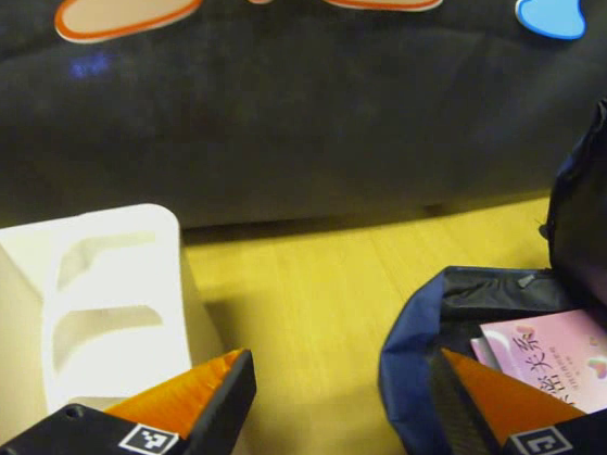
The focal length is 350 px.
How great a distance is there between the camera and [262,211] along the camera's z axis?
1.403 ft

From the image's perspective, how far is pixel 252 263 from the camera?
0.455m

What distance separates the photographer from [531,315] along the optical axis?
299 mm

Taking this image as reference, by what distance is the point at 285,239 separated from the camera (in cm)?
48.4

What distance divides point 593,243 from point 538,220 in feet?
1.128

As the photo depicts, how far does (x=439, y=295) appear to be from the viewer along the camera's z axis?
12.29 inches

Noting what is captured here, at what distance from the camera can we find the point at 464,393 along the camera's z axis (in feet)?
0.317

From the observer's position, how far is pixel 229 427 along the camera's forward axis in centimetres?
10.2

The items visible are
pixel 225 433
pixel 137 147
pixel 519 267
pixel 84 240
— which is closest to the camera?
pixel 225 433

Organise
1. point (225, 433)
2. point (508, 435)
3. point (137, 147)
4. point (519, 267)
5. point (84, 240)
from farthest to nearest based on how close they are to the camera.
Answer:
point (519, 267) → point (137, 147) → point (84, 240) → point (225, 433) → point (508, 435)

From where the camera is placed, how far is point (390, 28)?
0.273 metres

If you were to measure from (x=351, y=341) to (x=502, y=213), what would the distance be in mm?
380

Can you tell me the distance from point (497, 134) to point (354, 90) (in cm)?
23.7

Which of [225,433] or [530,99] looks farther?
[530,99]

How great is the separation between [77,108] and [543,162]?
651mm

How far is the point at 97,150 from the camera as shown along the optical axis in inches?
11.85

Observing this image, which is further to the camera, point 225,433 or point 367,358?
point 367,358

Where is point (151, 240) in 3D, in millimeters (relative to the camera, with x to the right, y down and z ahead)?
(-115, 12, 245)

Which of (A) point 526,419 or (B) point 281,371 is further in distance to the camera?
(B) point 281,371

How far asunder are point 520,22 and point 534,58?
0.066 metres

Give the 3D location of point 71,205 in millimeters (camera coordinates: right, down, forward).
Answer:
(-278, -24, 346)

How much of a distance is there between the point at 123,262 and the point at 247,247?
9.63 inches

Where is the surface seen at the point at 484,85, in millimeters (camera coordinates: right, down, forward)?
(216, -195, 345)
